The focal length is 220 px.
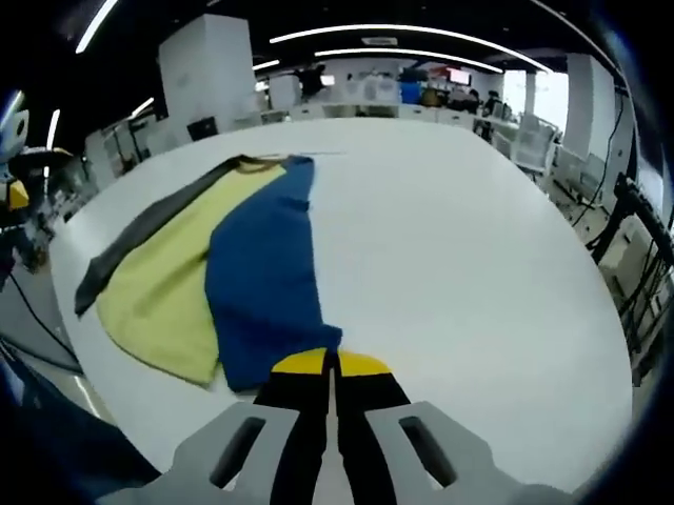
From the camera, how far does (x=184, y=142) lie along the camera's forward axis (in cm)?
248.1

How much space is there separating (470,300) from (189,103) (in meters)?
3.54

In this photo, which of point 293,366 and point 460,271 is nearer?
point 293,366

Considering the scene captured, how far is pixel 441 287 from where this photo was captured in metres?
0.17

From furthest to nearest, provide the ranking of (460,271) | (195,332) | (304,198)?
(304,198) → (460,271) → (195,332)

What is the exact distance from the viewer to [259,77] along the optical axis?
16.090 feet

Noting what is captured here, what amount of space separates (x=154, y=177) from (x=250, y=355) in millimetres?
896

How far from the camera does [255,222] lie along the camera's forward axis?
245mm

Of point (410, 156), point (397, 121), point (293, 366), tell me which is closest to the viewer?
point (293, 366)

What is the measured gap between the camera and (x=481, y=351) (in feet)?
0.40

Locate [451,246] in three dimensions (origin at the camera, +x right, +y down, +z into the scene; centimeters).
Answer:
(12.2, -0.7, 20.6)

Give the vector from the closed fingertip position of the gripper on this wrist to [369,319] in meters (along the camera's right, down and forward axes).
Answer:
(0.015, -0.007, 0.028)

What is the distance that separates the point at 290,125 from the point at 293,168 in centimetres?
66.0

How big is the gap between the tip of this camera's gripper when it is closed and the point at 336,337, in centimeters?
1.5

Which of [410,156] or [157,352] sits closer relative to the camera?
[157,352]

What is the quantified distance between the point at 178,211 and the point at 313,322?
13.16 inches

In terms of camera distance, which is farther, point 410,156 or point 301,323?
point 410,156

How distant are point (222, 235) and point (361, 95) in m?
2.35

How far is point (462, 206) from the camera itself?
0.863 feet

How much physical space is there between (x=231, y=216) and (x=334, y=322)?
190 mm

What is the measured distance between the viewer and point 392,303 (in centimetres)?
16.5

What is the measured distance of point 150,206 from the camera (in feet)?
1.04

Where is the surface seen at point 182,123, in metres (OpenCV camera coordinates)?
(-2.169, -1.888, 2.285)

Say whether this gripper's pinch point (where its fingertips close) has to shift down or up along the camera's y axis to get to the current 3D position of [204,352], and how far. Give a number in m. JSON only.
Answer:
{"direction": "down", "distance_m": 0.021}

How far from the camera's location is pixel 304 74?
12.150 feet

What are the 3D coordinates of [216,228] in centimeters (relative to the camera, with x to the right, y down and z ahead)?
(-13.9, -3.0, 24.2)

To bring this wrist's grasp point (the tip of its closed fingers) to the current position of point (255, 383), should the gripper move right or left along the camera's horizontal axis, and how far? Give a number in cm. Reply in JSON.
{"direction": "left", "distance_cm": 6.1}
